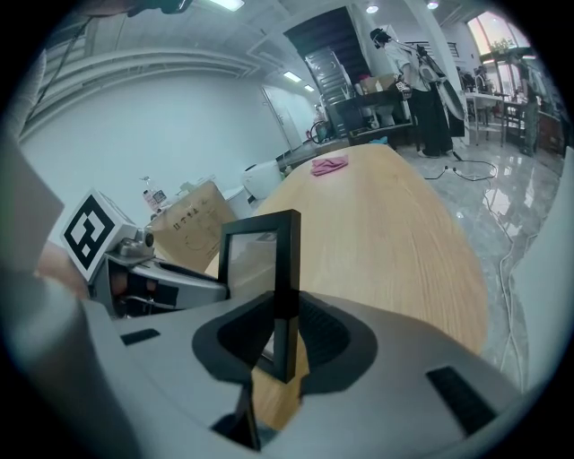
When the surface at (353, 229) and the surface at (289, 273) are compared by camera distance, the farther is the surface at (353, 229).
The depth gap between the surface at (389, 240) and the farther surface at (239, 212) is 117.1 cm.
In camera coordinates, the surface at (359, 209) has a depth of 23.7 cm.
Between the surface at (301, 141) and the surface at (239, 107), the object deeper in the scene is the surface at (301, 141).
